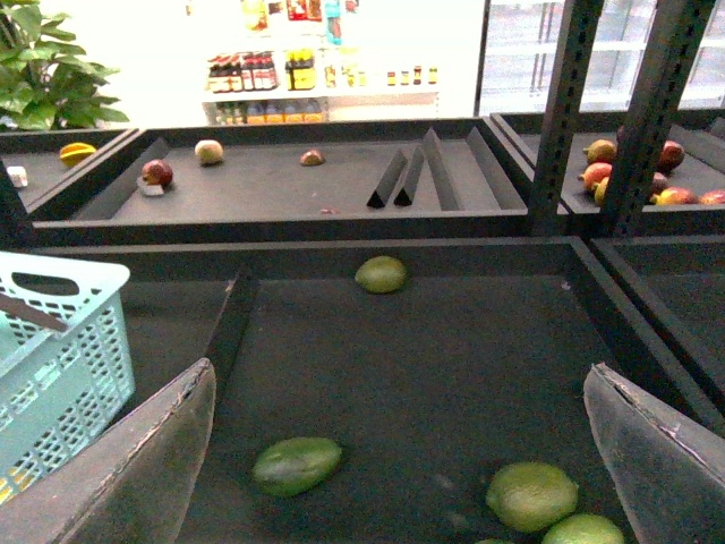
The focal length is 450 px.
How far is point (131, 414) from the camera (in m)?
0.078
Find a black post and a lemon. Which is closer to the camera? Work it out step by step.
Black post: at (681, 19), depth: about 62.2 cm
Lemon: at (529, 495), depth: about 43.6 cm
Comparison: 43.6 < 62.2
Answer: lemon
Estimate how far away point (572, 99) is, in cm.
73.1
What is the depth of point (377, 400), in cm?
61.6
